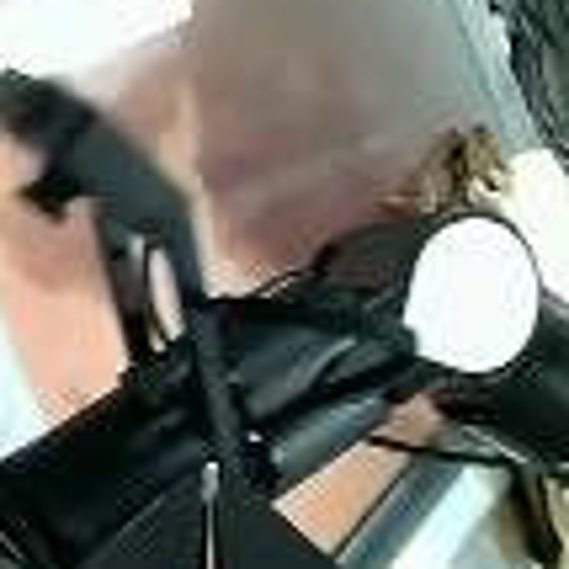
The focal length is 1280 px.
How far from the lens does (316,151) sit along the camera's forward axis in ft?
2.984

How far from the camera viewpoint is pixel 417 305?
42.8 cm

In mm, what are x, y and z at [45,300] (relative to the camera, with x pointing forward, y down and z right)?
(659, 8, -124)

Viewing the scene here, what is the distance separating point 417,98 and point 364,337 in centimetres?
67.1

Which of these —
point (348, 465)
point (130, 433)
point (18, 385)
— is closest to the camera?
point (130, 433)

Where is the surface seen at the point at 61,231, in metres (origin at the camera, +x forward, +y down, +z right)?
(0.680, -0.029, -0.120)

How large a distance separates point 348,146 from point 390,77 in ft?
0.357

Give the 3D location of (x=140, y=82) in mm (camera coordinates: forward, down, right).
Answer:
(769, -122, -86)

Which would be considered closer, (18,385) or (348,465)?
(18,385)

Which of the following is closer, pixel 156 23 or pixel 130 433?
pixel 130 433

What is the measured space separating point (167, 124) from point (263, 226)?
10.0 cm

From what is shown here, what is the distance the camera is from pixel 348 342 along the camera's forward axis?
16.09 inches

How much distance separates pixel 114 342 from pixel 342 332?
30.8 centimetres

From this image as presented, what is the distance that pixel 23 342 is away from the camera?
64.0 centimetres

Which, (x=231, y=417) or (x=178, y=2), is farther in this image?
(x=178, y=2)

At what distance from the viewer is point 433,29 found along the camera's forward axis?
1110mm

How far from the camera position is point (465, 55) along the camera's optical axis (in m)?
1.148

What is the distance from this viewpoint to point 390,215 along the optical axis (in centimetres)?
97.1

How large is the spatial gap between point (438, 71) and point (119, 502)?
2.594ft

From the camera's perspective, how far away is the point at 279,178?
0.864 m

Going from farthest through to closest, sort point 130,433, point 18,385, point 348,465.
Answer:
1. point 348,465
2. point 18,385
3. point 130,433

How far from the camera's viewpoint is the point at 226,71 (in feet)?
2.767

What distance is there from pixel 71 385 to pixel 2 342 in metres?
0.077
